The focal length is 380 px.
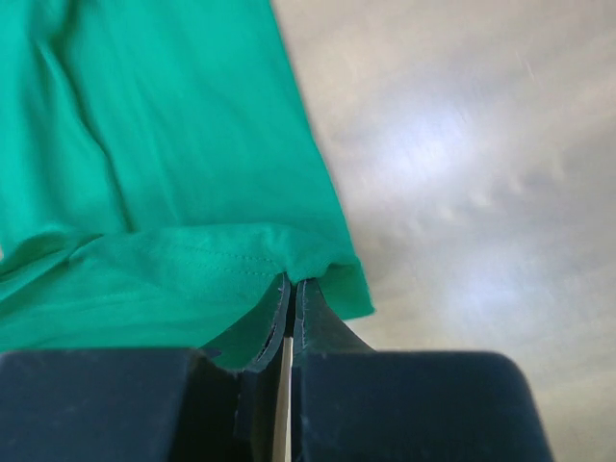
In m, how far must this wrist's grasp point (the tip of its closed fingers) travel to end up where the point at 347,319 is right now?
0.098

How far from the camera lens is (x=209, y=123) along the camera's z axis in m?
0.243

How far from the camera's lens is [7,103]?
261mm

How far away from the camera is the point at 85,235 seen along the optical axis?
0.258 metres

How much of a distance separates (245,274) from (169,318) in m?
0.067

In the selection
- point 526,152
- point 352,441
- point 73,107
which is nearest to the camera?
point 352,441

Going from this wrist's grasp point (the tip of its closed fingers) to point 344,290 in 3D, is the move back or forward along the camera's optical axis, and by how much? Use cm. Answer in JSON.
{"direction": "forward", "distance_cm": 7.8}

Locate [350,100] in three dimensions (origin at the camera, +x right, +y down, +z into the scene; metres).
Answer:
(0.025, -0.081, 0.232)

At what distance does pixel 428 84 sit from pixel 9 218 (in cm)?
29.9

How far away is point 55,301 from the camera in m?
0.259

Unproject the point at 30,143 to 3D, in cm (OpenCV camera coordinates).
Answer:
(-19.4, -6.2, 26.1)

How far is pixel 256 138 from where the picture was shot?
0.239 metres

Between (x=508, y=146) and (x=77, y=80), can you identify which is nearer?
(x=508, y=146)

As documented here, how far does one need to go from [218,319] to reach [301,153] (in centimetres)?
11.5

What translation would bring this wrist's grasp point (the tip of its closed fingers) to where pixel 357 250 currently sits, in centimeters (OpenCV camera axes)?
(3.5, -0.9, 8.6)

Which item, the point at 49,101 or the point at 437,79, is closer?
the point at 437,79

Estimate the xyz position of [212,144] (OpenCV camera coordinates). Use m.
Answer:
(-0.063, -0.057, 0.244)

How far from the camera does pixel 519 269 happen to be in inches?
8.72

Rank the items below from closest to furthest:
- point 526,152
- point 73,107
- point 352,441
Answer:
point 352,441
point 526,152
point 73,107

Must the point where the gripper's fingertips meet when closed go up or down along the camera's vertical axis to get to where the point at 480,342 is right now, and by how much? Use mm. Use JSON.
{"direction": "down", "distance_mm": 46}

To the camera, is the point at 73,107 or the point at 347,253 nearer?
the point at 347,253

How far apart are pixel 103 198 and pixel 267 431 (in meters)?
0.243

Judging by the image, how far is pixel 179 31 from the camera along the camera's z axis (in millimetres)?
243

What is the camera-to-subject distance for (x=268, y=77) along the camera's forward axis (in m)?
0.237

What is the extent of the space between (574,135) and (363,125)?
119mm

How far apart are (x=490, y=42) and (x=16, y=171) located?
32.1cm

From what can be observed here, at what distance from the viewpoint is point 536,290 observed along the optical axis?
0.723 feet
